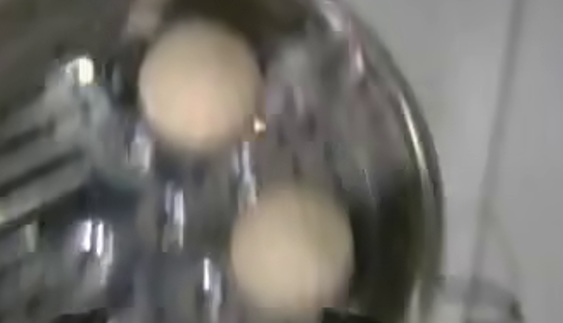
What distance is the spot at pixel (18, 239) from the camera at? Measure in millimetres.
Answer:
323
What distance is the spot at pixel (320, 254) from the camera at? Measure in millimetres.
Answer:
326
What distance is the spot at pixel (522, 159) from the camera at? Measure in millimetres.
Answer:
605
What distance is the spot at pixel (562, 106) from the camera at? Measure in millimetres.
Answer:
630
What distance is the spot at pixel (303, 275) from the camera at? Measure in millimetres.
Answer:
325
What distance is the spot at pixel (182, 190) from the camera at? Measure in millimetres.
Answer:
354
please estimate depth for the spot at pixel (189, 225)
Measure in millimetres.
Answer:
351
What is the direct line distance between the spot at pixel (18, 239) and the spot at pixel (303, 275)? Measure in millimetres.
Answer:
173
